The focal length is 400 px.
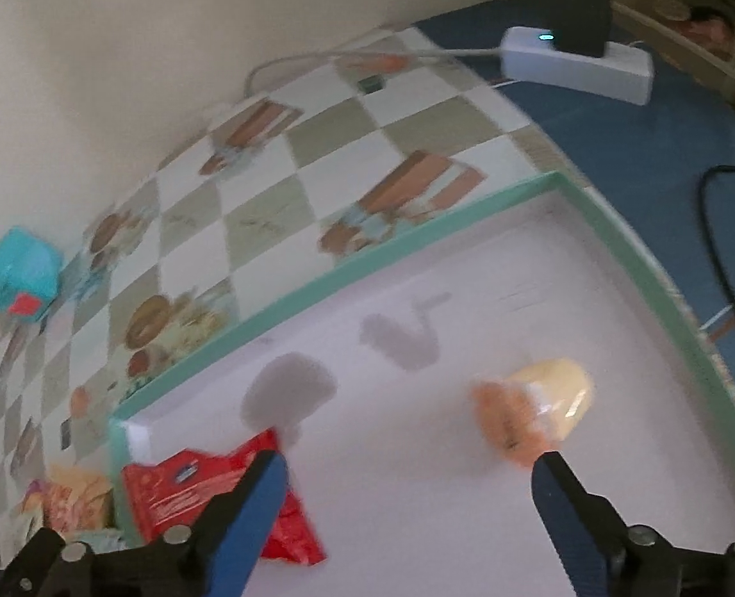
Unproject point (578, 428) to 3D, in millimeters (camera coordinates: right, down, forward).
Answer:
(89, 53, 143)

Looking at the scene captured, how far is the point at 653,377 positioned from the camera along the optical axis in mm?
139

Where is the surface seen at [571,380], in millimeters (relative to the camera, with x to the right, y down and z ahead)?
(74, 29, 127)

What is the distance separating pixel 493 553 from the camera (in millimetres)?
131

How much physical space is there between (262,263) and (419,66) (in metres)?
0.21

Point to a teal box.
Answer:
[21,275]

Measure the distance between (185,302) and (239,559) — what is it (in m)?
0.22

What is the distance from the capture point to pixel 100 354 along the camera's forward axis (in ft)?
0.90

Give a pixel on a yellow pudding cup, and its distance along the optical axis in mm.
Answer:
[534,403], 114 mm

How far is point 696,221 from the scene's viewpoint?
6.48 inches

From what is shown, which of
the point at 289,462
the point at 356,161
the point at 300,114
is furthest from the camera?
the point at 300,114

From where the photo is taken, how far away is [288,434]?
0.18 metres

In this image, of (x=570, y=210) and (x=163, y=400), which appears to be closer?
(x=570, y=210)

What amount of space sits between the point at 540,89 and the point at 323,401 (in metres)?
0.27

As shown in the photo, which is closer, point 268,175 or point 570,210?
point 570,210

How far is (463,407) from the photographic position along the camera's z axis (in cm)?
16.4

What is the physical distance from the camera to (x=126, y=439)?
20.0cm

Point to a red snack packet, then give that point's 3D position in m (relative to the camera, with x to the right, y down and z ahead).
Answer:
(188, 487), at (-0.079, 0.077, 0.142)

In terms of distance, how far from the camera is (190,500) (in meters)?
0.14

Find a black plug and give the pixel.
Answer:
[580,10]

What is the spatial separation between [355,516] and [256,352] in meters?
0.10
